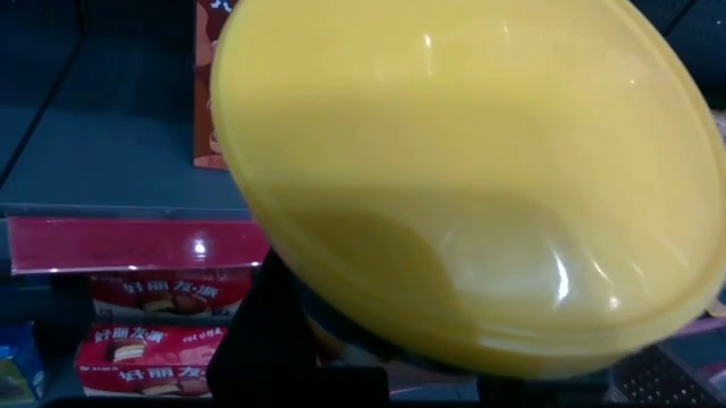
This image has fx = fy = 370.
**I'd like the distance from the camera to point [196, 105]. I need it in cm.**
29.5

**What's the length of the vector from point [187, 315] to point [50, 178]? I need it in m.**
0.396

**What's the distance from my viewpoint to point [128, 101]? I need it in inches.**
14.7

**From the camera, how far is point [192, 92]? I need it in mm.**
415

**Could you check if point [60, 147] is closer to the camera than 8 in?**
No.

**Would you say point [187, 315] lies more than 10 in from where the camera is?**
Yes.

